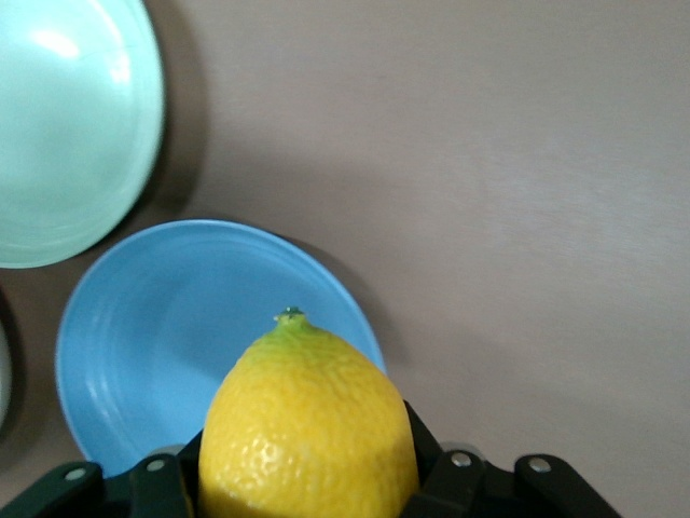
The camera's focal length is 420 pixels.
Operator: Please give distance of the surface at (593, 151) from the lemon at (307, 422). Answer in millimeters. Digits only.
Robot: 205
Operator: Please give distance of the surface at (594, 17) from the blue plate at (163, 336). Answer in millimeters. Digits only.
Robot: 293
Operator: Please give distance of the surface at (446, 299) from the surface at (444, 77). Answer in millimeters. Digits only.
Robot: 121
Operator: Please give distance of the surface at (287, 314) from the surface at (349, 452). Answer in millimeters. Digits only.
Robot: 51
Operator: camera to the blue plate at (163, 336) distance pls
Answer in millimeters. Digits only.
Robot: 254
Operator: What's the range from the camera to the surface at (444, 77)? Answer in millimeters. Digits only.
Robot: 219
